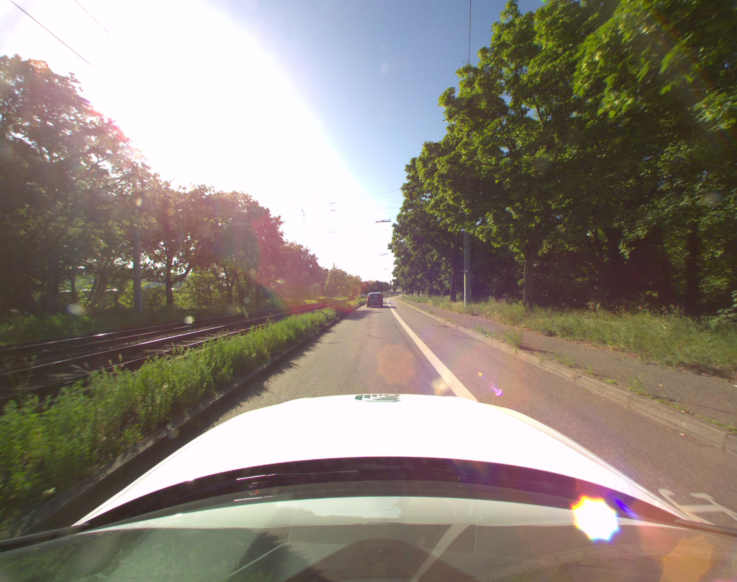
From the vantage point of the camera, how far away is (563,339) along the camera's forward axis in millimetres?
7529

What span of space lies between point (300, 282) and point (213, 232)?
27122 millimetres

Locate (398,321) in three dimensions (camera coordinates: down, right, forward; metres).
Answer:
(1.61, 1.26, 13.97)

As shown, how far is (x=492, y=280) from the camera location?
936 inches

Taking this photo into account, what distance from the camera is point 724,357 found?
15.0 feet

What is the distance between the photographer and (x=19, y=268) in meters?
13.4

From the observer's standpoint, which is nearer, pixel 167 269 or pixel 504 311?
pixel 504 311

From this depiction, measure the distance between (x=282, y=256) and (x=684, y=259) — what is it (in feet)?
125

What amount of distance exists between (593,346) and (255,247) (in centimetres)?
3981

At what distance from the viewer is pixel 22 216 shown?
12.8 m

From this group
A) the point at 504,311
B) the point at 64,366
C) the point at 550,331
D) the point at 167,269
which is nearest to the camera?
the point at 64,366

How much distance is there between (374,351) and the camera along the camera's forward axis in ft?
22.9

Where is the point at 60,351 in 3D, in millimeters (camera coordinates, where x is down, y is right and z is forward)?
(1457, -7443, 6556)

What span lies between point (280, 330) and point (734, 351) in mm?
8964

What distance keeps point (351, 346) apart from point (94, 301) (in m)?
55.9

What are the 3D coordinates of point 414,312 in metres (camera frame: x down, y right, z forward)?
(1.71, 3.03, 20.69)

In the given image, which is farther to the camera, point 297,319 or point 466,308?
point 466,308

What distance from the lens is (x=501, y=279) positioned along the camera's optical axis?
24.2m

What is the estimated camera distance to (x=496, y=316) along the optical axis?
12.2m

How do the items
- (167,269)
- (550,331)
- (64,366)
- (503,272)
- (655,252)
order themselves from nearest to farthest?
(64,366) → (550,331) → (655,252) → (503,272) → (167,269)

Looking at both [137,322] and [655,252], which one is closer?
[137,322]

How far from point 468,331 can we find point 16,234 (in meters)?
20.5

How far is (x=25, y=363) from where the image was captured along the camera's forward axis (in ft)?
17.4
